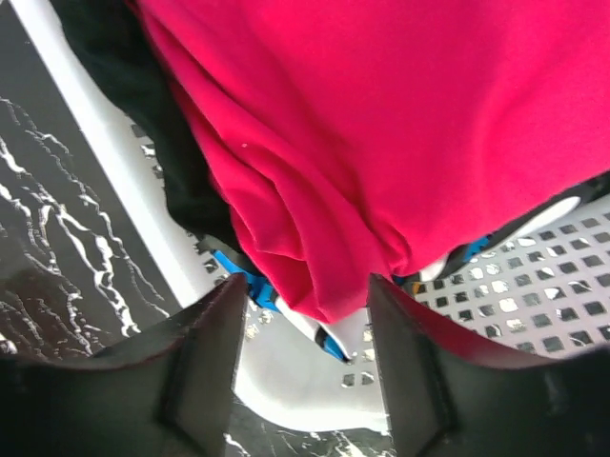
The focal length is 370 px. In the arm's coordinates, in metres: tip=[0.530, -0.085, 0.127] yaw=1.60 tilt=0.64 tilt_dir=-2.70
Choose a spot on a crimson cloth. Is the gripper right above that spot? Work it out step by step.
Crimson cloth: at (376, 133)
Where the gripper would land: (313, 268)
Error right in the picture ~ 0.022 m
Error up in the picture ~ 0.055 m
Picture right, in the arm's axes = (cos(yaw), sin(yaw)) = (cos(1.60), sin(1.60)) = (-0.029, 1.000)
Picture up, in the arm's axes = (-sin(yaw), cos(yaw)) = (-1.000, -0.029)
Move = error right * picture right + error up * picture up = 0.022 * (-0.029, 1.000) + 0.055 * (-1.000, -0.029) = (-0.056, 0.020) m
Target = tip + move = (0.530, -0.085) + (-0.056, 0.020) = (0.474, -0.065) m
Length of the move = sqrt((-0.056)**2 + 0.020**2) = 0.059 m
Lined up (within 0.02 m)? 0.059 >= 0.02, so no
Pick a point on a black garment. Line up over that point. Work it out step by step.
Black garment: at (105, 35)
Where the gripper would land: (313, 268)
Error right in the picture ~ -0.077 m
Error up in the picture ~ 0.093 m
Picture right, in the arm's axes = (cos(yaw), sin(yaw)) = (cos(1.60), sin(1.60)) = (-0.029, 1.000)
Picture up, in the arm's axes = (-sin(yaw), cos(yaw)) = (-1.000, -0.029)
Move = error right * picture right + error up * picture up = -0.077 * (-0.029, 1.000) + 0.093 * (-1.000, -0.029) = (-0.091, -0.080) m
Target = tip + move = (0.530, -0.085) + (-0.091, -0.080) = (0.439, -0.165) m
Length of the move = sqrt((-0.091)**2 + (-0.080)**2) = 0.121 m
Lined up already (within 0.02 m)? 0.121 >= 0.02, so no
